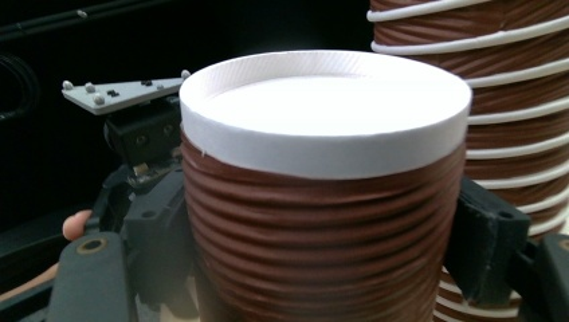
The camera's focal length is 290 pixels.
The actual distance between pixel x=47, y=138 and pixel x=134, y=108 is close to 117 centimeters.
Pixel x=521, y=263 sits 7 centimeters from the camera.
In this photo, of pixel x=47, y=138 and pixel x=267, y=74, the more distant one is pixel x=47, y=138.
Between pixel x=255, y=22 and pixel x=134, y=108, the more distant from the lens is pixel x=255, y=22.
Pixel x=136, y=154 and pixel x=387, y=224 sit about 18 centimeters from each other.
